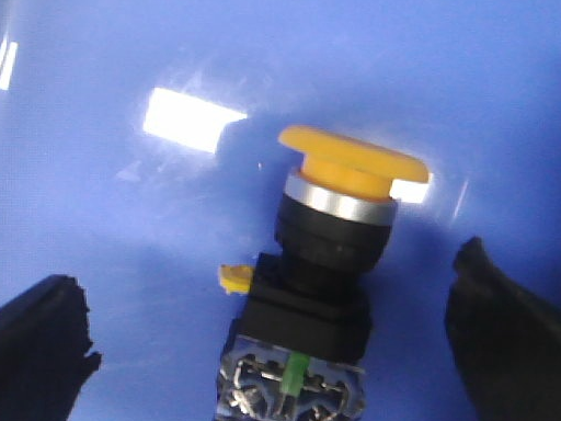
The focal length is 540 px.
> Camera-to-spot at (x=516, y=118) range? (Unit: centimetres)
approximately 15 cm
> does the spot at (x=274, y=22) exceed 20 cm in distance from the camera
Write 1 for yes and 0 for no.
0
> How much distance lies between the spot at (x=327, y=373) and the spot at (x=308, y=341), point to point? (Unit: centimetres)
approximately 1 cm
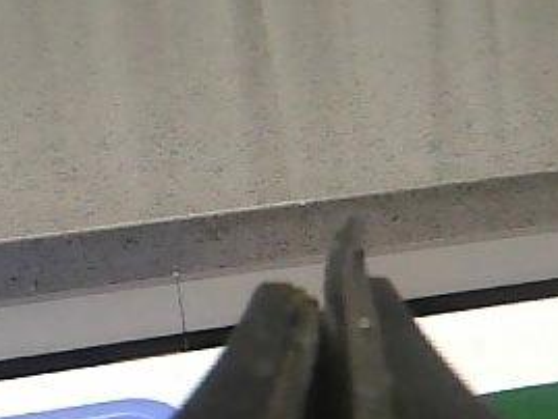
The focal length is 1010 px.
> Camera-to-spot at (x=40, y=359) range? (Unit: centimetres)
approximately 66 cm
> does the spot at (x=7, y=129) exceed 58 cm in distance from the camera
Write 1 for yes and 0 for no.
1
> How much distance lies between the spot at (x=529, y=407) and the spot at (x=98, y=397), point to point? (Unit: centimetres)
approximately 27 cm
